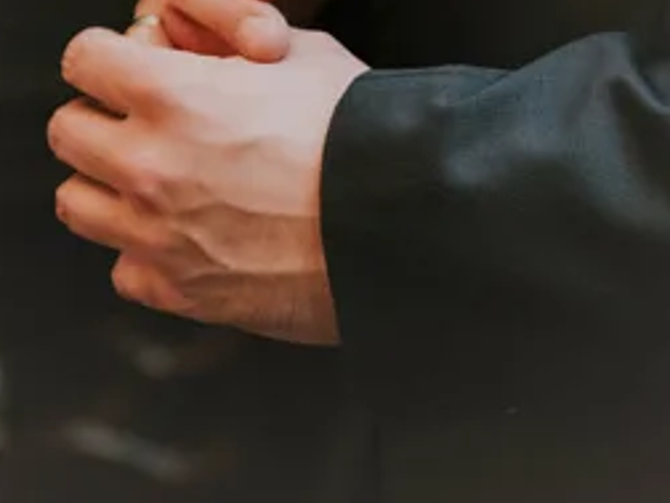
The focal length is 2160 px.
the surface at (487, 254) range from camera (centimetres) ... 73.4
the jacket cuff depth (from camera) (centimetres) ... 74.2
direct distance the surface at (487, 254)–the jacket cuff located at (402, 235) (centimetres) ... 3.0
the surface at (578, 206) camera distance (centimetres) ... 71.9
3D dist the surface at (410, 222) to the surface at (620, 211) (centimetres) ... 7.3
